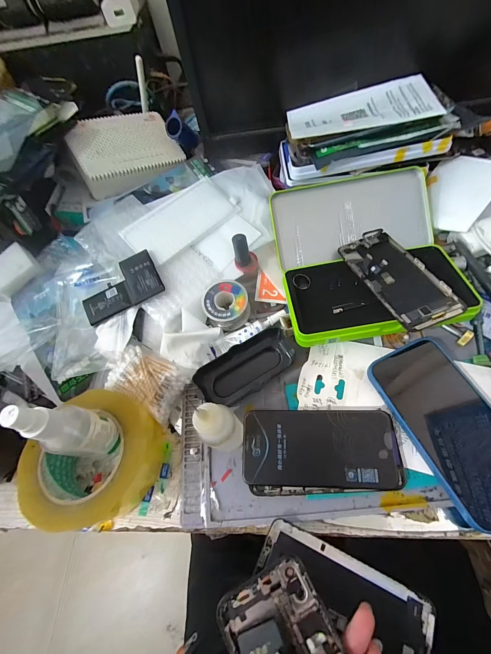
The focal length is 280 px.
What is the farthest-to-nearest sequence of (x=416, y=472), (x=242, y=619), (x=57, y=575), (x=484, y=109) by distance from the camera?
(x=57, y=575), (x=484, y=109), (x=416, y=472), (x=242, y=619)

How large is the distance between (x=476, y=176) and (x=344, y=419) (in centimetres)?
33.4

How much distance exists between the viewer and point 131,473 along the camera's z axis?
0.252 meters

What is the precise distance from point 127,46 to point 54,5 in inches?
4.03

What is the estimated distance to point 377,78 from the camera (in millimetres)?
405

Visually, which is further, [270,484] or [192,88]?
[192,88]

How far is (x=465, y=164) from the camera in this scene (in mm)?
344

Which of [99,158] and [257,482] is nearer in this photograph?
[257,482]

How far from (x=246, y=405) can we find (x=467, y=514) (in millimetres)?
214

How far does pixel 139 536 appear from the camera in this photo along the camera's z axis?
898 mm

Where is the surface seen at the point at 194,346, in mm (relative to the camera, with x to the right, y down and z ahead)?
(-59, 23, 325)

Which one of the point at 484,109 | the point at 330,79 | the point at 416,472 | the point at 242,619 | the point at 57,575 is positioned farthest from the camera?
the point at 57,575

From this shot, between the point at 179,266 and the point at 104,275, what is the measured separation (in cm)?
9.2

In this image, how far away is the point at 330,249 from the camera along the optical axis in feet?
1.168

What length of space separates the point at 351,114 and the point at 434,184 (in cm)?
13.8

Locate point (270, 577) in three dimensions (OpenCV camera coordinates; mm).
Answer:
(19, 190, 203)

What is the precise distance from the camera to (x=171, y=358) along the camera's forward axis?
1.047 feet

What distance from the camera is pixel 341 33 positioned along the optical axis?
0.380m

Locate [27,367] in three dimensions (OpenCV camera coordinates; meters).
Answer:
(-0.260, 0.050, 0.345)

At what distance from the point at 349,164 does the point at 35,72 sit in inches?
18.52

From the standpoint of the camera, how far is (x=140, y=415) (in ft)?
0.924

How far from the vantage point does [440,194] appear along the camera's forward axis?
0.356 metres

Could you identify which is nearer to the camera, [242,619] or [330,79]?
[242,619]
